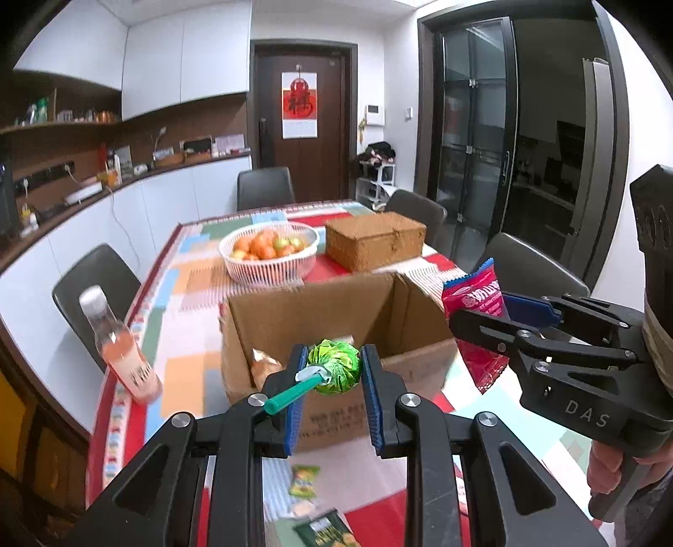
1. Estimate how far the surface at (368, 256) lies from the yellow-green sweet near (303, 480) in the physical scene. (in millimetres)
Roughly 495 mm.
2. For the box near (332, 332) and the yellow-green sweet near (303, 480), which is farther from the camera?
The box.
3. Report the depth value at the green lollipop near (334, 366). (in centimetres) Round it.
Roughly 10 cm.
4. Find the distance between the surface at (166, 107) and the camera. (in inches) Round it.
Roughly 47 in.
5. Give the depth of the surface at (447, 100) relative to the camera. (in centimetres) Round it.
Roughly 138 cm.
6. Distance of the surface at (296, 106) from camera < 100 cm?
Nope.
